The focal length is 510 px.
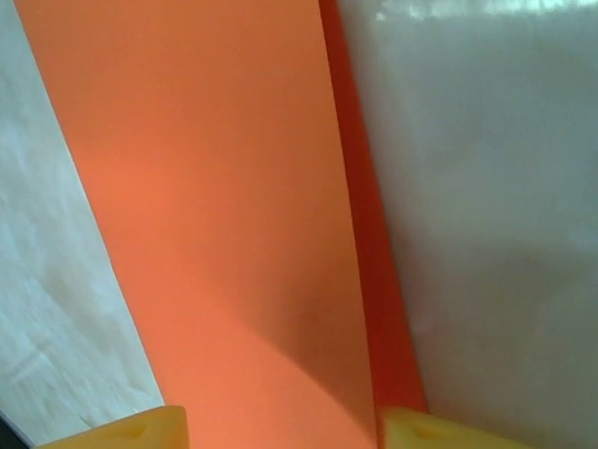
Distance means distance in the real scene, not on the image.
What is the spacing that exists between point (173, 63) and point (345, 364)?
67 millimetres

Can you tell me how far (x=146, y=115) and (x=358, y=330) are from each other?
0.06 meters

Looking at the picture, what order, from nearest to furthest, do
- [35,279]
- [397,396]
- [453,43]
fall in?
[453,43]
[397,396]
[35,279]

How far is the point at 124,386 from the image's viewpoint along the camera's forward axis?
186 millimetres

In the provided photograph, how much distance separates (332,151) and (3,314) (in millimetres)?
246

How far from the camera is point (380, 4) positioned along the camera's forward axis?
0.230ft

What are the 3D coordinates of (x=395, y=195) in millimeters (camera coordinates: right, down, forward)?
(15, -4, 80)

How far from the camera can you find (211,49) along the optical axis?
0.09 m

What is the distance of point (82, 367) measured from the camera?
0.21 meters

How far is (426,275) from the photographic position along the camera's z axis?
8.2 cm

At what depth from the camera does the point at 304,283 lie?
0.318 feet

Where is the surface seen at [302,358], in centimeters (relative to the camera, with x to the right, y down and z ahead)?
(0.1, 2.8, 10.5)

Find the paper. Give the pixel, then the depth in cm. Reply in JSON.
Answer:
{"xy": [213, 182], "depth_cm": 10.4}

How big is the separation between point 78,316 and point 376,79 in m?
0.16

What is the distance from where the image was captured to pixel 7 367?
0.30 m

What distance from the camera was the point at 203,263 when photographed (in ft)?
0.38

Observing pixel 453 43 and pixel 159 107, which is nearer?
pixel 453 43

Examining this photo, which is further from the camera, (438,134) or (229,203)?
(229,203)
